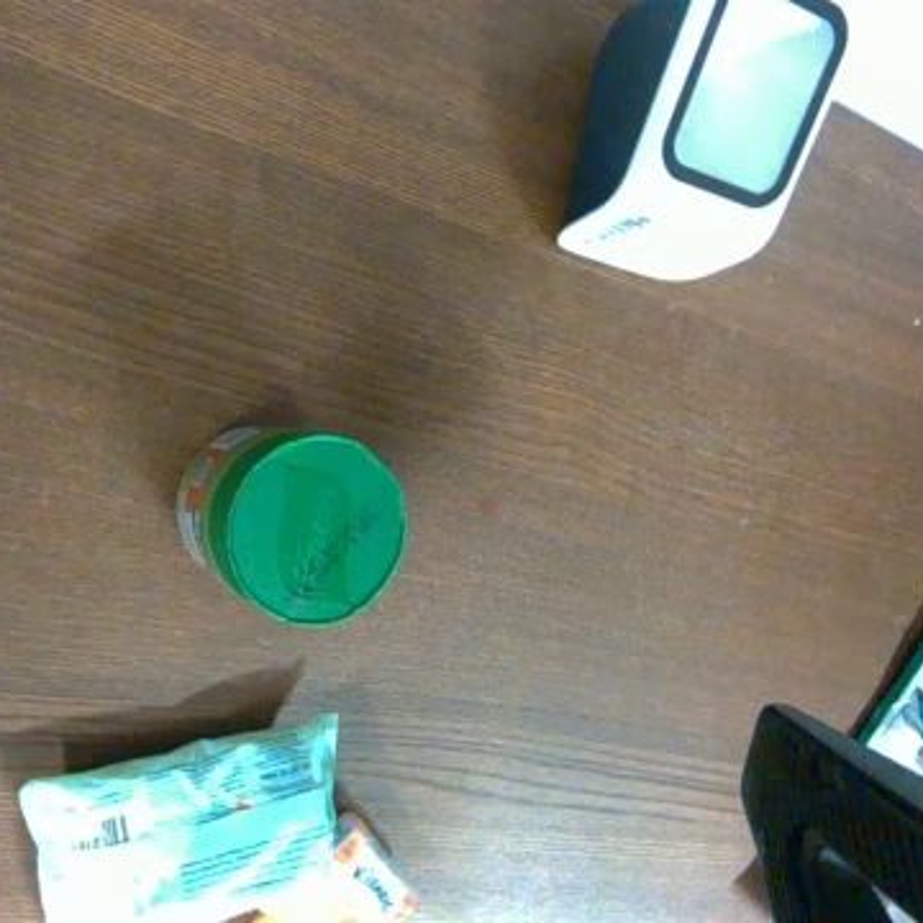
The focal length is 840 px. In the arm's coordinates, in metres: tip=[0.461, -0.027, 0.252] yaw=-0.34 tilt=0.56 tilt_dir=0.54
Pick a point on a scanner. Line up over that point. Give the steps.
Scanner: pixel (703, 129)
Going straight down, the gripper lands at: (98, 525)
Gap right in the image ≈ 0.238 m
Gap up in the image ≈ 0.169 m
Image right, in the arm's axes = (cos(yaw), sin(yaw)) = (cos(-0.34), sin(-0.34)) = (0.943, -0.333)
Image up, in the arm's axes = (-sin(yaw), cos(yaw)) = (0.333, 0.943)
Move = gap right × image right + gap up × image up = 0.238 × (0.943, -0.333) + 0.169 × (0.333, 0.943) = (0.281, 0.080) m
Target = tip + move = (0.461, -0.027) + (0.281, 0.080) = (0.742, 0.053) m
Length of the move = √(0.281² + 0.080²) = 0.292 m
Lined up already (within 0.02 m)? 0.292 ≥ 0.02, so no
